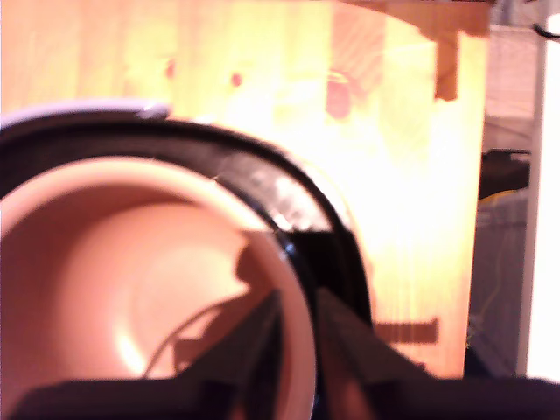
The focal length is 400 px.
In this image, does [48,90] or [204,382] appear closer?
[204,382]

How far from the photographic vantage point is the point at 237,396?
76 millimetres

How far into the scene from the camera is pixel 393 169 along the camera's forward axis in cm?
29.9

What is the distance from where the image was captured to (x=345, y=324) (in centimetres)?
10.2

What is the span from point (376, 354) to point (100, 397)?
0.056 meters

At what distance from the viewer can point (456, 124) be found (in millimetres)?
297

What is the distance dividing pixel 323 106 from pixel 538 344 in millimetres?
231

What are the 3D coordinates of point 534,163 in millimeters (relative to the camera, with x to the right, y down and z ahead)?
(180, -33, 286)

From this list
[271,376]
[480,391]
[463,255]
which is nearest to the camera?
[480,391]

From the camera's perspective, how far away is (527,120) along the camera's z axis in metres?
0.867

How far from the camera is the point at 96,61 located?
32.3 cm

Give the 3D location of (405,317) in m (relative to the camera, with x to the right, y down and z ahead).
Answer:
(0.091, 0.081, 0.295)

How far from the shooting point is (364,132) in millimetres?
302

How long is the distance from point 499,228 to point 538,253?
350 mm

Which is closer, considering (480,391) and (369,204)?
(480,391)

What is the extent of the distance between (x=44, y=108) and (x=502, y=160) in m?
0.818

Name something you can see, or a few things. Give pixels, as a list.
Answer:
- pot (130, 289)

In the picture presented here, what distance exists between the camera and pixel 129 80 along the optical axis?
1.049 ft
